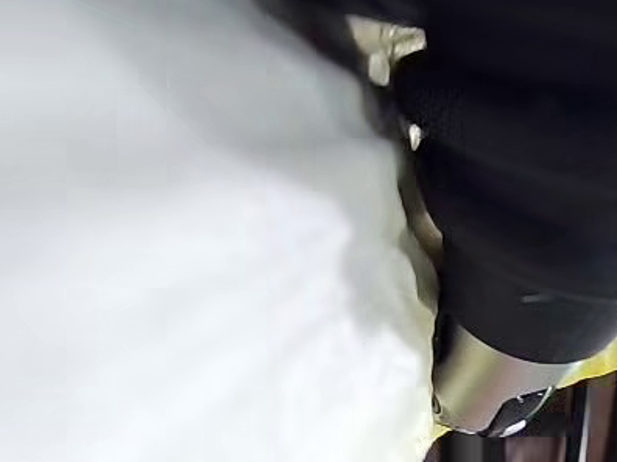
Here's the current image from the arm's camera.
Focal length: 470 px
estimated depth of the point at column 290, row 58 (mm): 101
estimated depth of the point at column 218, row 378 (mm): 91
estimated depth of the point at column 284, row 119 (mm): 103
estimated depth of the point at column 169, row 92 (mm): 101
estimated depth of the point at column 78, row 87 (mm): 91
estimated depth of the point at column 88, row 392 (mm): 87
